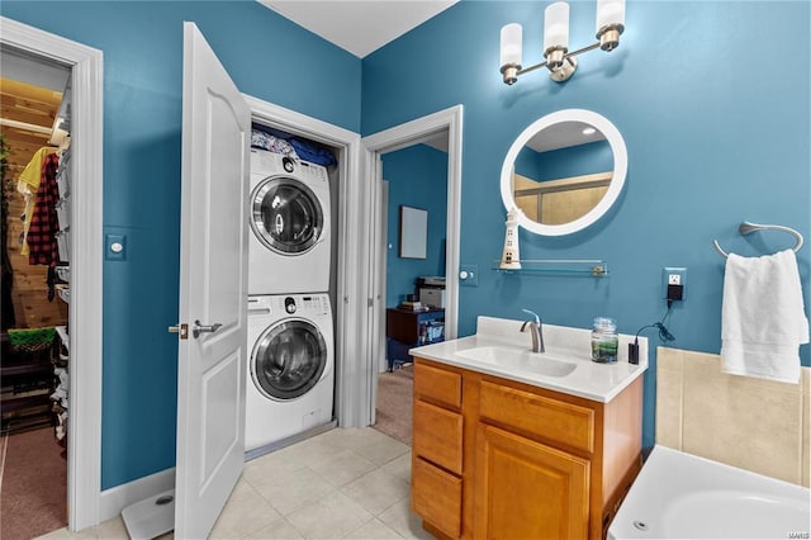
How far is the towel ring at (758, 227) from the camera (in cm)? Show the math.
Endpoints: (712, 243), (802, 235)
True size ≈ 30.1 cm
Apparent size = √((802 - 712)² + (243 - 235)²) = 90 px
Focal length ≈ 370 px
Distance from the camera = focal length · true size / apparent size = 370 · 30.1 / 90 = 123.7 cm
